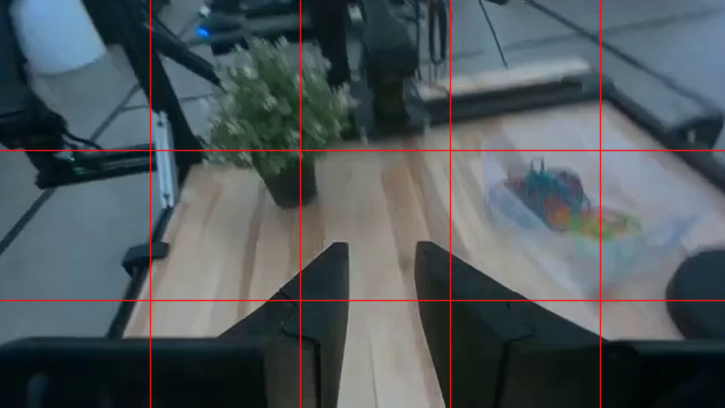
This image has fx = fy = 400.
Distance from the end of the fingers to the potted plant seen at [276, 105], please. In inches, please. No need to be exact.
It measures 14 inches.
